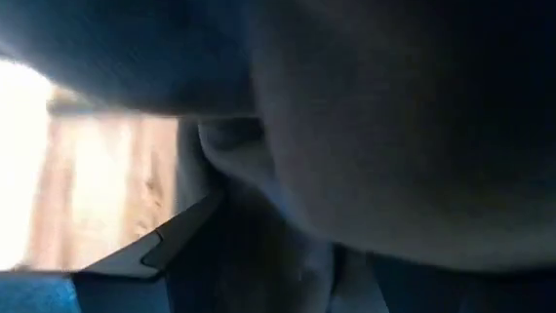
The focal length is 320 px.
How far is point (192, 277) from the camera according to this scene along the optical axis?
70mm

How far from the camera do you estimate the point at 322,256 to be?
3.81 inches

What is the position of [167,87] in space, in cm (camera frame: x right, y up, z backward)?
(-2.1, 1.3, -6.0)

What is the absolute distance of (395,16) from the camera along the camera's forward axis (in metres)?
0.043

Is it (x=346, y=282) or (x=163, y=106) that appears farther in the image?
(x=346, y=282)

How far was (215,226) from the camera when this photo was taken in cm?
8.7

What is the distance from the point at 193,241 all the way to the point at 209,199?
0.083ft

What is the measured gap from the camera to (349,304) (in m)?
0.104

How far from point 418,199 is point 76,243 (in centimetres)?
12.2

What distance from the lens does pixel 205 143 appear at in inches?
3.66

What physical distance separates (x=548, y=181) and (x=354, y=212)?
29mm

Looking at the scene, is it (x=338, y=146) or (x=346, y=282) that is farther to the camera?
(x=346, y=282)

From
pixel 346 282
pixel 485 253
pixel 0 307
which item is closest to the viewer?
pixel 0 307

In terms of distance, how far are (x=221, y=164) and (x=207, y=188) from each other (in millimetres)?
16

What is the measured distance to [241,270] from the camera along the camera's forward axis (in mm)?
99

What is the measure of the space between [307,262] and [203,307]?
0.034 meters

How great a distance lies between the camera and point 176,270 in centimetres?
6.1

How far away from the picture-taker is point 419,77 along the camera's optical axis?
0.150 ft

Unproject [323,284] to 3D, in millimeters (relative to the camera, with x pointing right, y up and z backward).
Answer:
(14, -40, -98)

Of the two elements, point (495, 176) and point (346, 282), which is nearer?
point (495, 176)

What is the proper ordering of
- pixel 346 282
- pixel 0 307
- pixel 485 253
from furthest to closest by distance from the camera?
1. pixel 346 282
2. pixel 485 253
3. pixel 0 307

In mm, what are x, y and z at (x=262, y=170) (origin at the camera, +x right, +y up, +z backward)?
(-4, -4, -82)
